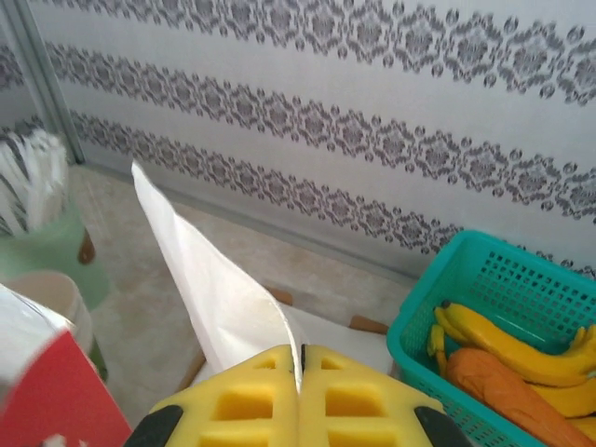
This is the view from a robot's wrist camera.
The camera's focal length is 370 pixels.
depth to the surface at (69, 132) ... 79 cm.
Distance (the surface at (557, 264), the surface at (583, 274)) ... 5 cm.
farther of the surface at (340, 60) and the surface at (246, 159) ... The surface at (246, 159).
the surface at (557, 264) camera distance ... 48 cm.
the surface at (541, 344) depth from viewpoint ... 51 cm.
lens-to-surface at (141, 347) distance ... 47 cm.
